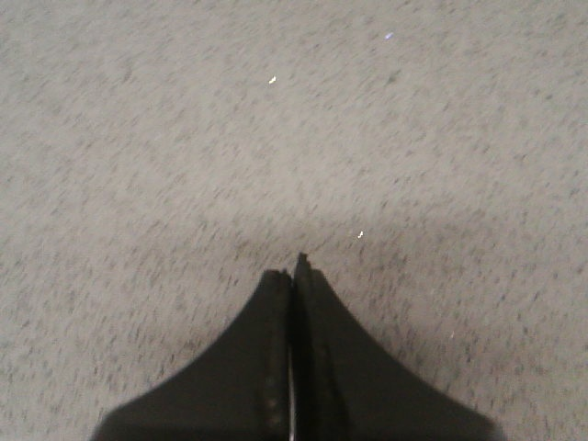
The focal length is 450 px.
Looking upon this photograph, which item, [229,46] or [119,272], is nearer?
[119,272]

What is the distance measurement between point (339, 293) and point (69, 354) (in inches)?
6.08

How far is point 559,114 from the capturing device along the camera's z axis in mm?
281

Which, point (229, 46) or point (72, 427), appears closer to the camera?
point (72, 427)

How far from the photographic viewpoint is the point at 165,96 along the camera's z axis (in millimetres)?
308

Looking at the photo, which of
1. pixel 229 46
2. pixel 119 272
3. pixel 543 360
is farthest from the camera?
pixel 229 46

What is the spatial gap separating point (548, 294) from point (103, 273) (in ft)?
0.82

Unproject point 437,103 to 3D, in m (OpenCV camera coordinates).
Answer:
(0.092, -0.062, 0.290)

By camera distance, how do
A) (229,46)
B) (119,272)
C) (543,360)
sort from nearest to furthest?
(543,360)
(119,272)
(229,46)

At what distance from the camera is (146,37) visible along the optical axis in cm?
32.6

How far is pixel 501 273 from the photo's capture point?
0.25m

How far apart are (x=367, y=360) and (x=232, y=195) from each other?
211mm

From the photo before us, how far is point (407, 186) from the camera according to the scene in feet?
0.89

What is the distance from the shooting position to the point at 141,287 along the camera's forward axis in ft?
0.86

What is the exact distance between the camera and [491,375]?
23.4cm

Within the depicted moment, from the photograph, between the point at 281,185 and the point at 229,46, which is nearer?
the point at 281,185

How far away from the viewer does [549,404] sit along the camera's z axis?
22.8cm

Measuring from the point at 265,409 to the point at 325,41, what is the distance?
0.29 metres

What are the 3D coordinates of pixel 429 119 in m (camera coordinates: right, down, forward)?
(0.085, -0.051, 0.287)

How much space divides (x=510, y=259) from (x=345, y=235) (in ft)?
0.30

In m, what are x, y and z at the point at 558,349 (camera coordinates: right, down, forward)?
(0.137, 0.078, 0.236)

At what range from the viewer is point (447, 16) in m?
0.31

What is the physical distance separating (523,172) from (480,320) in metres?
0.09
